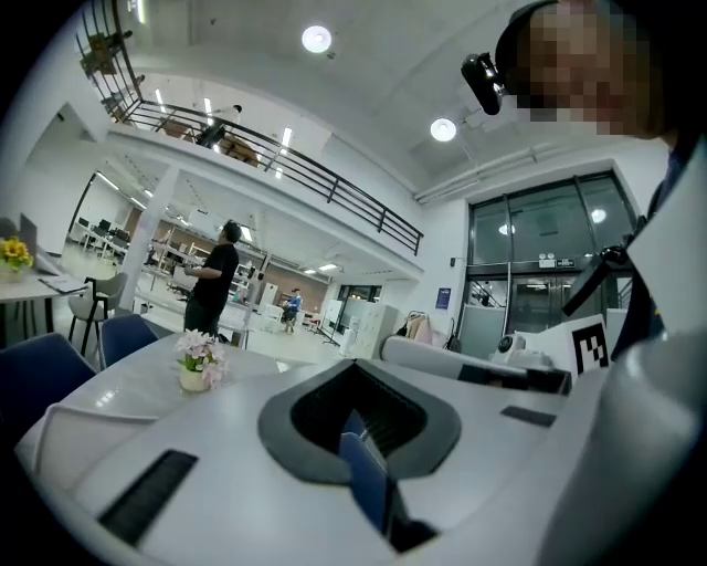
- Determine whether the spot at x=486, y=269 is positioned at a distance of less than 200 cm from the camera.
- nope
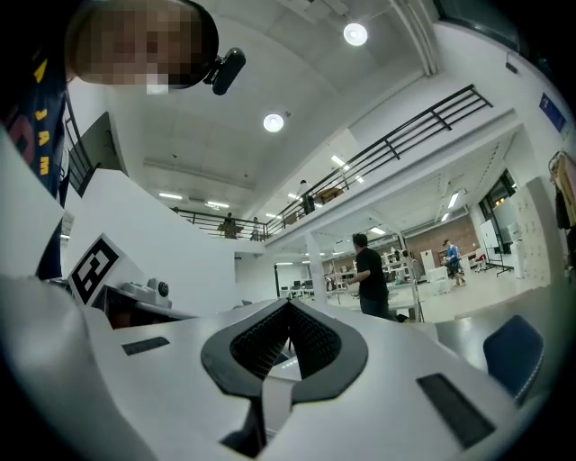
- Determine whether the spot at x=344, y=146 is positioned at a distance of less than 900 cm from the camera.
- yep
